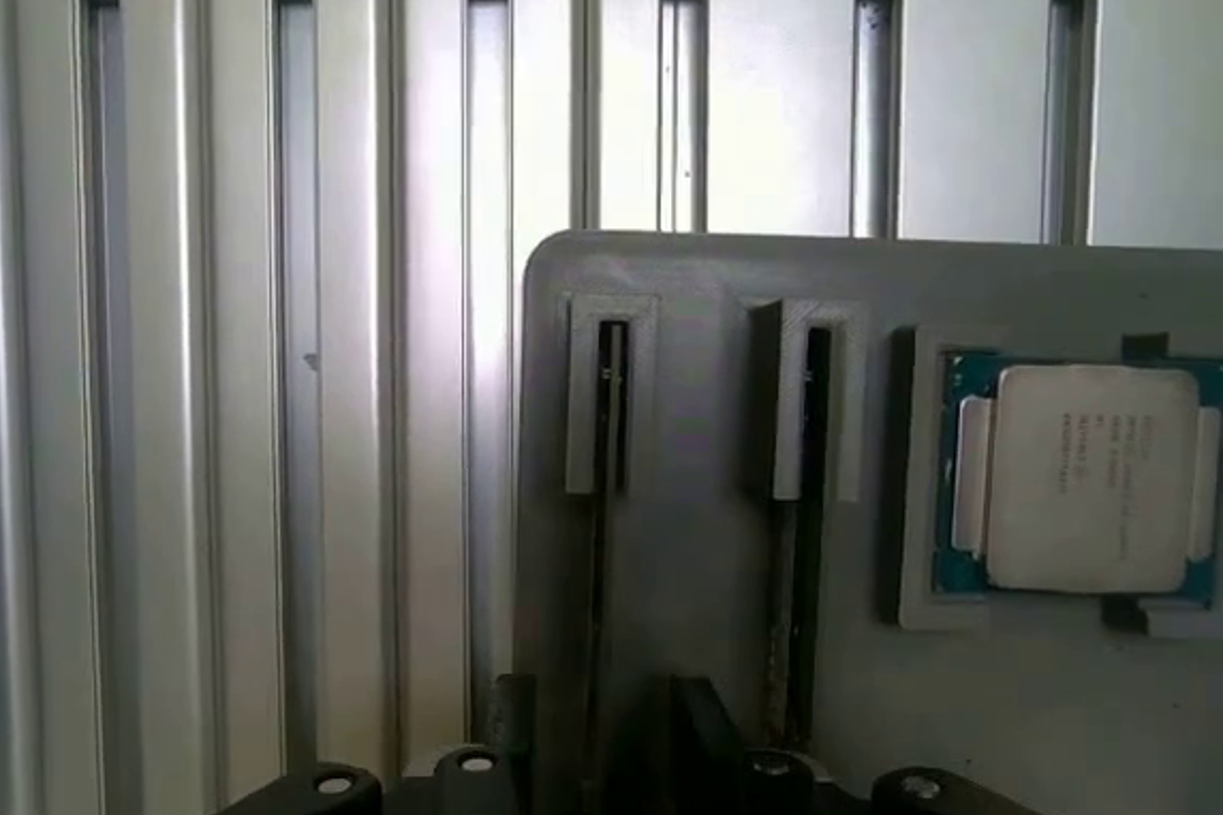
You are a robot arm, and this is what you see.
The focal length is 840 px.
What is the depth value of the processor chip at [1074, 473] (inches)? 6.1
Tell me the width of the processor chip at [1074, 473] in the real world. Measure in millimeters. 38
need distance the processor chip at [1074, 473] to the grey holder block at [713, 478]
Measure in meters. 0.066
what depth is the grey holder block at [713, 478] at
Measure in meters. 0.169
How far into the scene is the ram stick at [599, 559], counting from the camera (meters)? 0.168
